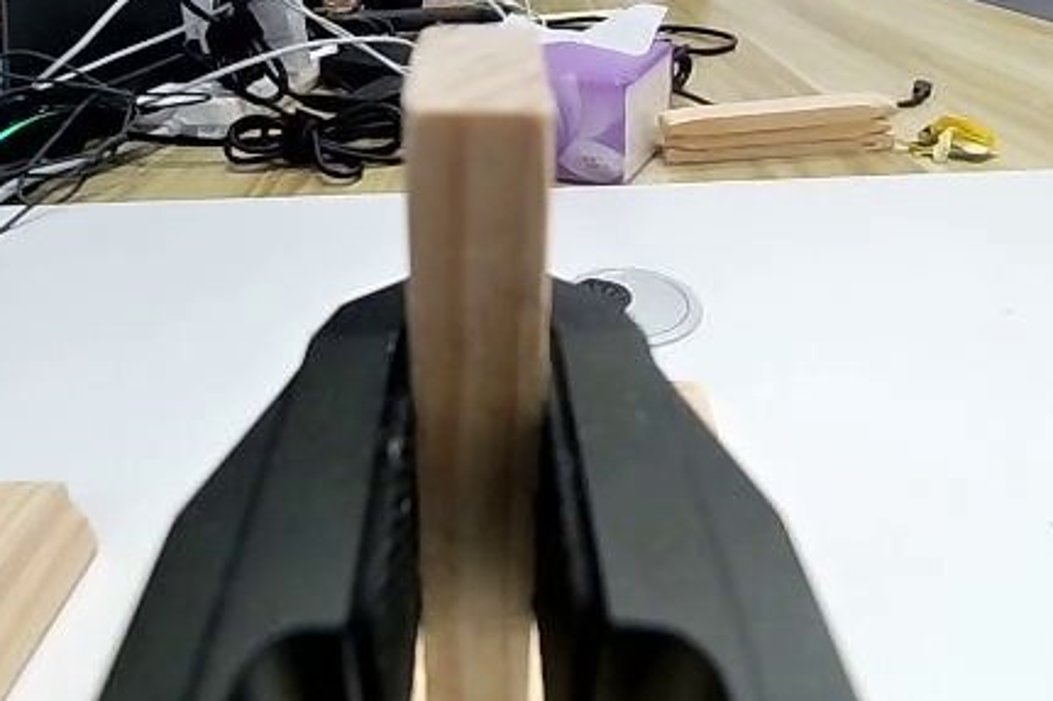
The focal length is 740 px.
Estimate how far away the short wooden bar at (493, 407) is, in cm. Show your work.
Physical size ≈ 1.2 cm
Endpoints: (414, 407), (543, 407)
Size in the image = 543 - 414 = 129 px
Depth = focal length * physical size / size in the image = 740 * 1.2 / 129 = 6.9 cm
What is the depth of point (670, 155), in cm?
39.5
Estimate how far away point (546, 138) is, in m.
0.06
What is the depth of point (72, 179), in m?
0.42
